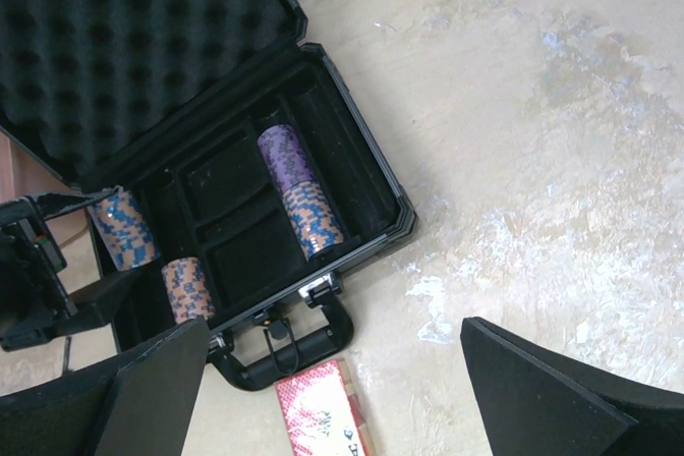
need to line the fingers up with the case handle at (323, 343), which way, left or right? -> Left.
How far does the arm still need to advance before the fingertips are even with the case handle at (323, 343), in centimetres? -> 13 centimetres.
